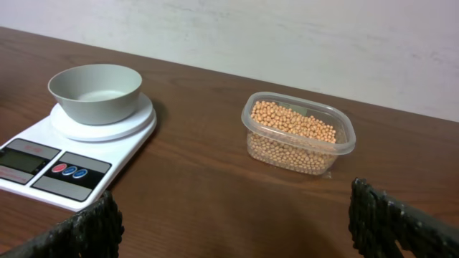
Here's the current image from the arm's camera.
Q: From the point of view of a person staring straight into this camera, is the white bowl located at (95, 91) toward their left or right?
A. right B. left
A: A.
Q: Pushed sideways the short way to the frame's border, which border does the white bowl located at (95, 91) hit, right or left?
A. right B. left
A: B.
Q: After turning this image 90 degrees to the left, is the scale located at (43, 165) in the top or bottom half?
A. bottom B. top
A: A.
